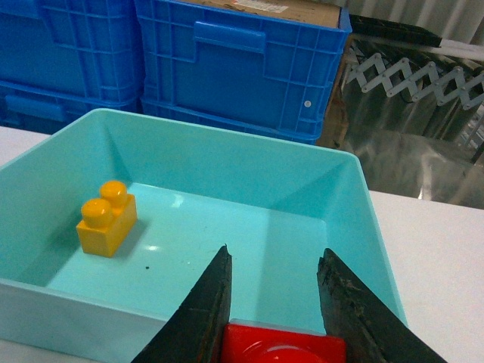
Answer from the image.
What depth would a depth sensor at the camera report for the red block at (281,347) in m? about 0.072 m
